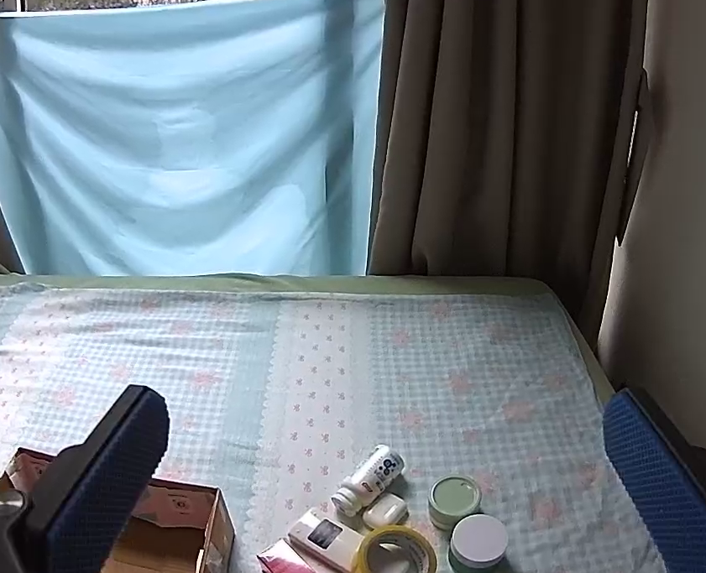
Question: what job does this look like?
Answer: probably packing small items into a box

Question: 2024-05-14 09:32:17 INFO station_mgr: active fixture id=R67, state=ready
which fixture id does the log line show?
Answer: R67

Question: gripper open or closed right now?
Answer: open

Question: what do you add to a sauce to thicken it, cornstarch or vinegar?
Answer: cornstarch

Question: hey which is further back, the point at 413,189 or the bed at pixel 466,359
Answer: the point at 413,189

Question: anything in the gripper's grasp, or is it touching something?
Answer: not holding anything

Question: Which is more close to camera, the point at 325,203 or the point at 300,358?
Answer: the point at 300,358

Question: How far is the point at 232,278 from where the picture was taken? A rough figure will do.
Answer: 113 cm

